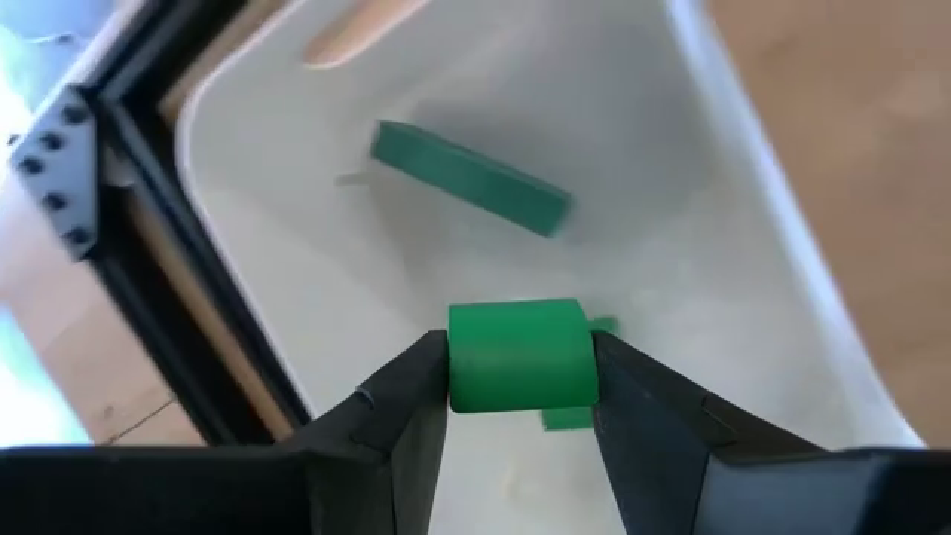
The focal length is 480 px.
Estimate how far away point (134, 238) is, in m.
0.24
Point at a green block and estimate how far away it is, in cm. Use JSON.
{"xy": [520, 354], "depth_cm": 9.6}
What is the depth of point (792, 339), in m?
0.17
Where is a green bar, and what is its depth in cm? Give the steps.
Position in the image: (471, 177)
Opposite edges: (376, 133), (564, 218)
Size in the image = √((564 − 376)² + (218 − 133)²) = 206 px
True size ≈ 7.3 cm
Depth = focal length × true size ÷ size in the image = 480 × 7.3 ÷ 206 = 17.0 cm
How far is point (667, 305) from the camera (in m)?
0.18
